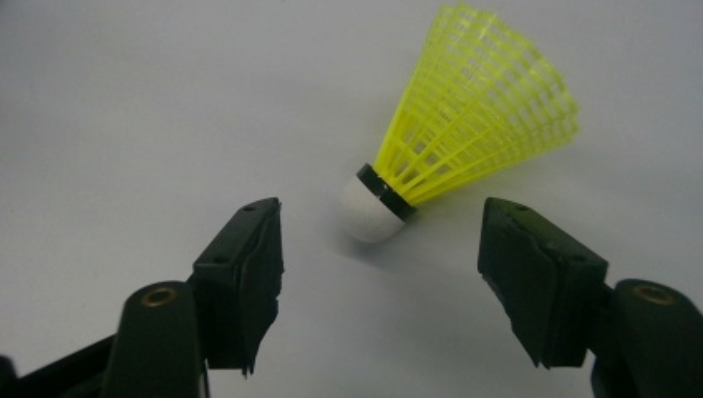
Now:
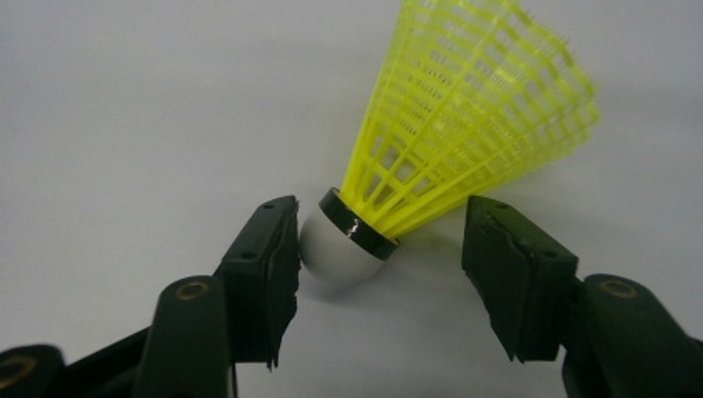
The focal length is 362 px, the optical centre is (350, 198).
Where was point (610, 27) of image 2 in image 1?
[609, 71]
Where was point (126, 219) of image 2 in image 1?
[195, 175]
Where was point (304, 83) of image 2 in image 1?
[354, 86]
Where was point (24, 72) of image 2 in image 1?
[129, 53]
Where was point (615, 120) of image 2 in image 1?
[606, 143]
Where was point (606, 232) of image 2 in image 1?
[589, 231]
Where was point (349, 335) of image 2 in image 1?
[366, 287]
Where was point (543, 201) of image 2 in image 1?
[539, 200]
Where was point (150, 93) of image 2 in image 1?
[227, 80]
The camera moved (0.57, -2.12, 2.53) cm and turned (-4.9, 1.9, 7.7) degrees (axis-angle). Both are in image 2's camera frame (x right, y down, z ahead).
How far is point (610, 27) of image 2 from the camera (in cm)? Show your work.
Match in image 1: (609, 71)
Lens distortion: small
With the camera's turn undone = (609, 71) rotated by (4.9, -1.9, -7.7) degrees = (579, 5)
Parallax in x = 579 - 610 = -31 px
Pixels from centre = 579 - 350 = 229 px
Depth = (focal length × move right - pixels from centre × move ahead) / parallax = (362 × 0.57 - 229 × 2.53) / (-31) = (206.34 - 579.37) / (-31) = -373.03 / (-31) = 12.0 cm
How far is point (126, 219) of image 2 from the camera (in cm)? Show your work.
Match in image 1: (195, 175)
Lens distortion: small
With the camera's turn undone = (195, 175) rotated by (4.9, -1.9, -7.7) degrees = (176, 166)
Parallax in y = 166 - 219 = -53 px
Pixels from centre = 166 - 198 = -32 px
Depth = (focal length × move down - pixels from centre × move ahead) / parallax = (362 × (-2.12) - (-32) × 2.53) / (-53) = (-767.44 - (-80.96)) / (-53) = -686.48 / (-53) = 13.0 cm
